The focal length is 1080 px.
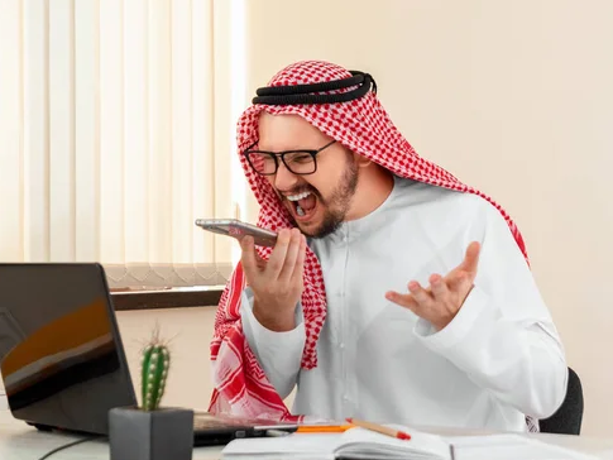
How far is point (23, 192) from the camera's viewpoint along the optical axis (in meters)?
3.13

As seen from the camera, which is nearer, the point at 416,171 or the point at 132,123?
the point at 416,171

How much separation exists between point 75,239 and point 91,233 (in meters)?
0.06

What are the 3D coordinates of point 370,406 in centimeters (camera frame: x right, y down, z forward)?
(14, 38, 231)

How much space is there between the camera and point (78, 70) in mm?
3279

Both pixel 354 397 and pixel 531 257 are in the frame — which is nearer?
pixel 354 397

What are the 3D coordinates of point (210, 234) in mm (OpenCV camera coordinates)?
(-329, 15, 3702)

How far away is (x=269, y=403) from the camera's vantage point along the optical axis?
2225 millimetres

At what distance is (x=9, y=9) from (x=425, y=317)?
5.82 feet

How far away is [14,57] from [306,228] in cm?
119

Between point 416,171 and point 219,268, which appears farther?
point 219,268

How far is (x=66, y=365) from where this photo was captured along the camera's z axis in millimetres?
1600

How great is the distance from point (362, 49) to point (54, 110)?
1.28 m

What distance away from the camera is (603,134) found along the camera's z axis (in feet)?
12.4

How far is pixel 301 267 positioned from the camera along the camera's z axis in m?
2.01

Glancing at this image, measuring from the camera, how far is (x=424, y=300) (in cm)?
181

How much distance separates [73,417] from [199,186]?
82.4 inches

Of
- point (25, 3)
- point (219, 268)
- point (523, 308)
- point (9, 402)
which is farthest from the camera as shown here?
point (219, 268)

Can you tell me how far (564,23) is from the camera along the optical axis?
12.6 ft

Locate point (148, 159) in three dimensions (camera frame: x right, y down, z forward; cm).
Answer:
(-51, -23, 349)

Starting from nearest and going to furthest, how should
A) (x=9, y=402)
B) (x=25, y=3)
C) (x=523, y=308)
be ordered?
(x=9, y=402), (x=523, y=308), (x=25, y=3)

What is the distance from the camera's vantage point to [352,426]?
1572 millimetres

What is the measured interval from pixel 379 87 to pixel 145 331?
131 cm
